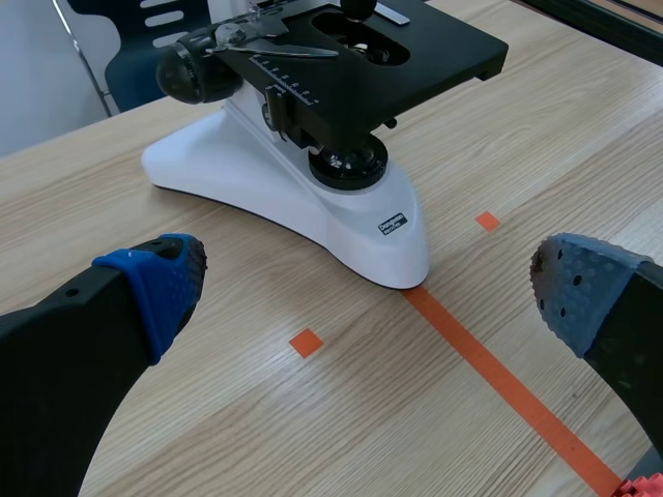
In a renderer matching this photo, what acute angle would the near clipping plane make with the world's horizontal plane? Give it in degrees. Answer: 37 deg
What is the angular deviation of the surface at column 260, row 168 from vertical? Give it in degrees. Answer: 61 deg
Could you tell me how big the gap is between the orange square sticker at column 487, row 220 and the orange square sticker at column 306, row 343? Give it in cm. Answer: 19.8cm
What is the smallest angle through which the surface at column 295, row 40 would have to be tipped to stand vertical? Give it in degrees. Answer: 86 deg
